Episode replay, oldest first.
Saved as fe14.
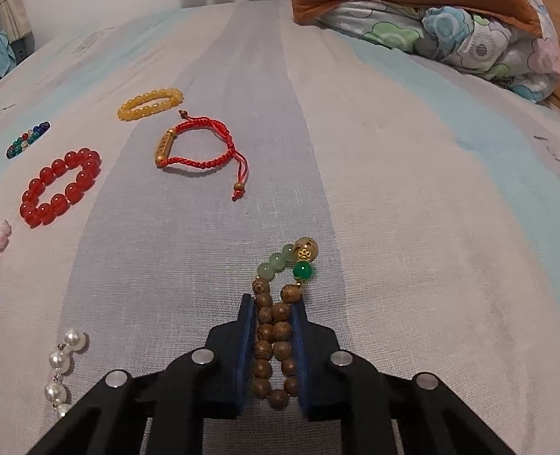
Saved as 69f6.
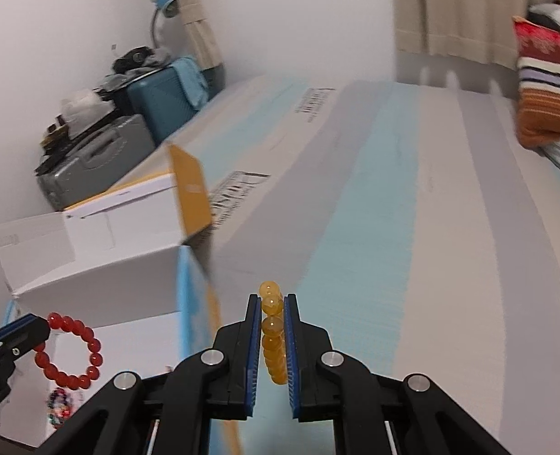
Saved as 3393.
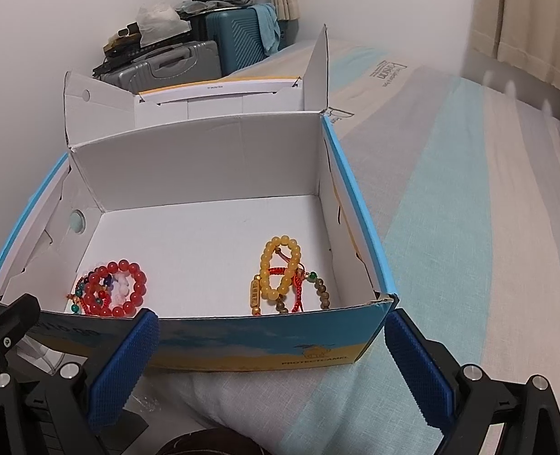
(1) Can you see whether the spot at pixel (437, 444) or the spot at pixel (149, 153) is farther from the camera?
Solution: The spot at pixel (149, 153).
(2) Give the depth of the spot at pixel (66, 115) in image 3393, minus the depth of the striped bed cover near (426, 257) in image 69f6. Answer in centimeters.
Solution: -10.4 centimeters.
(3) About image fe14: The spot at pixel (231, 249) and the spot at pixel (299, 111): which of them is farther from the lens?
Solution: The spot at pixel (299, 111).
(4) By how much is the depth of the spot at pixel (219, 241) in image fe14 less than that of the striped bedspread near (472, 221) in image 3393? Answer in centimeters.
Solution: 19.5 centimeters.
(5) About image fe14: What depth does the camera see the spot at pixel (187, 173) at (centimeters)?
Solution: 17.5 centimeters.
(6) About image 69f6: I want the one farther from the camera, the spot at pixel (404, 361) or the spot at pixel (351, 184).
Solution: The spot at pixel (351, 184).
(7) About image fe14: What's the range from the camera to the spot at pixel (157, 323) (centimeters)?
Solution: 11.1 centimeters.
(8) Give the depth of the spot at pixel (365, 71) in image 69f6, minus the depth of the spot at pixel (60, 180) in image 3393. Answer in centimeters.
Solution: 73.3 centimeters.
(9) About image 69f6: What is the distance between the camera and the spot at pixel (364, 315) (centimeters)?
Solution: 33.1 centimeters.
